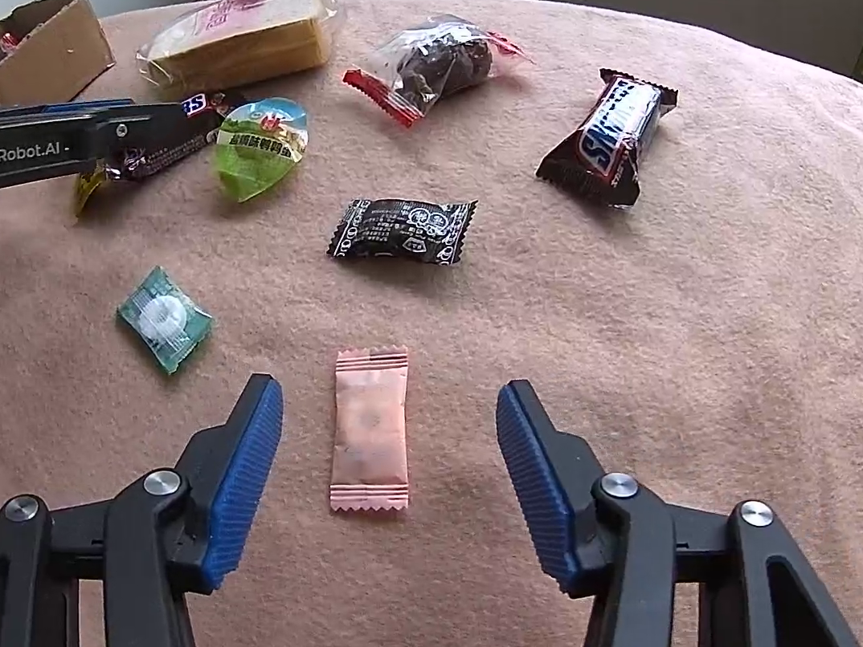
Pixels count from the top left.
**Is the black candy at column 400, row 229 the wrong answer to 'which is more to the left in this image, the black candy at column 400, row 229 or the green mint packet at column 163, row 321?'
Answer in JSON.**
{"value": "yes"}

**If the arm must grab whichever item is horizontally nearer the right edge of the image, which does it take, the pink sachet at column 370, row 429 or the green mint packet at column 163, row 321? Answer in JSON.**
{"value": "the pink sachet"}

